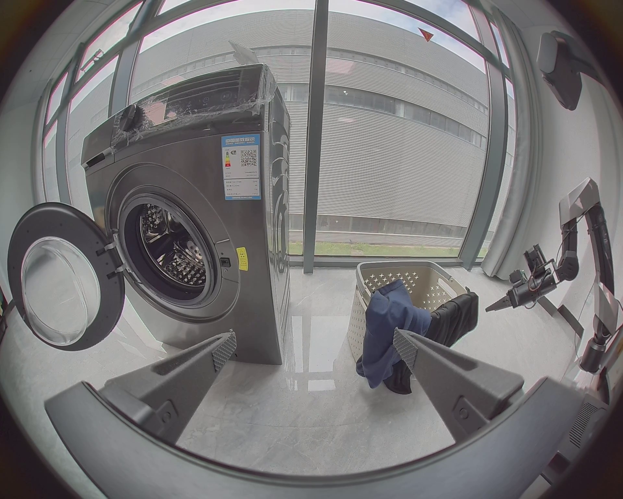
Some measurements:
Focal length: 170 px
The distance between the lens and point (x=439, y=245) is 1.289 metres.
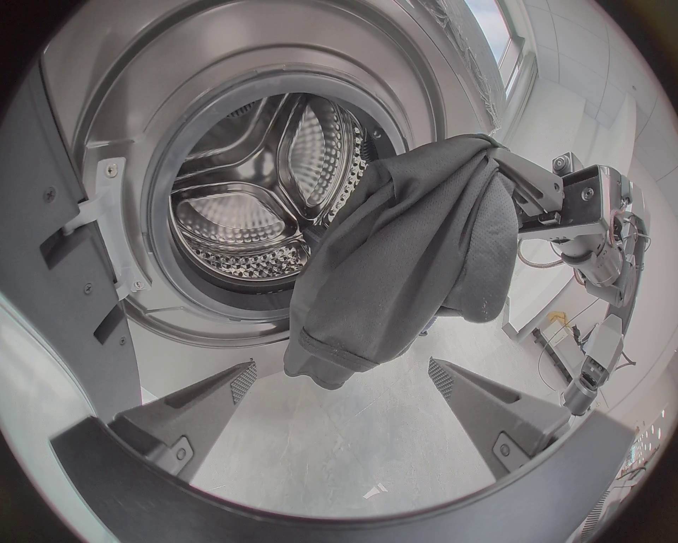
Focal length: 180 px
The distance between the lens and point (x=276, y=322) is 0.304 metres.
